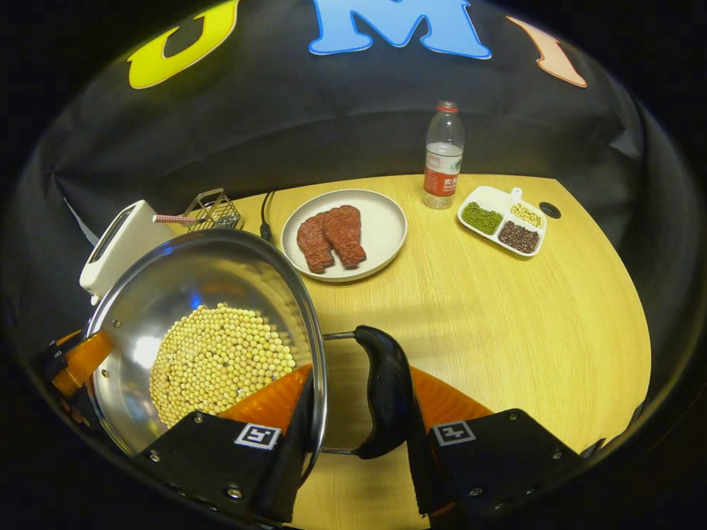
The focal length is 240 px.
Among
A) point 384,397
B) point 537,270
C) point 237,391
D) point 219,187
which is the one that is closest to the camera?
point 384,397

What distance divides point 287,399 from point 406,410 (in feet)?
0.183

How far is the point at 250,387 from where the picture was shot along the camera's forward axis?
154 mm

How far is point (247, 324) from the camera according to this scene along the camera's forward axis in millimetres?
193

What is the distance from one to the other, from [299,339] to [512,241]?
36.1cm

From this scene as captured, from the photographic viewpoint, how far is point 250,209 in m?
0.496

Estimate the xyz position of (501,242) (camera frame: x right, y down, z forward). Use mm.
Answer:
(237, -42, 326)

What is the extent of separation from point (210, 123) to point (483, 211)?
58.3cm

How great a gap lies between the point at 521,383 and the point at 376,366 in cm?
24.3

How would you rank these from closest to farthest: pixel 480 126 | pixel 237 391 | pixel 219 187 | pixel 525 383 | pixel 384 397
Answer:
pixel 384 397
pixel 237 391
pixel 525 383
pixel 480 126
pixel 219 187

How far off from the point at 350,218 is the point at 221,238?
251 millimetres

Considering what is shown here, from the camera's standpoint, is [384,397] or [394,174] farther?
[394,174]

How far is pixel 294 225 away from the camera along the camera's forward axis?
403 mm

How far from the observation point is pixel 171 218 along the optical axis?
1.016 feet

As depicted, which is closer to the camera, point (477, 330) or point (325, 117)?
point (477, 330)

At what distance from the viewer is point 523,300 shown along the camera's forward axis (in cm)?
27.3

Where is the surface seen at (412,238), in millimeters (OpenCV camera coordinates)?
(97, -49, 380)

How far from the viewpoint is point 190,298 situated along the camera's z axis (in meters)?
0.205

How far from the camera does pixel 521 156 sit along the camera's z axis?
0.410m

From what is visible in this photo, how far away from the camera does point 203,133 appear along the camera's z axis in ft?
1.171

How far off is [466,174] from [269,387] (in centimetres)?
59.0

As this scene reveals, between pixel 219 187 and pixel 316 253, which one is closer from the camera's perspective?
pixel 316 253

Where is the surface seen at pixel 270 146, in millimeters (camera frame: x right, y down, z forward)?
(-175, -288, 422)
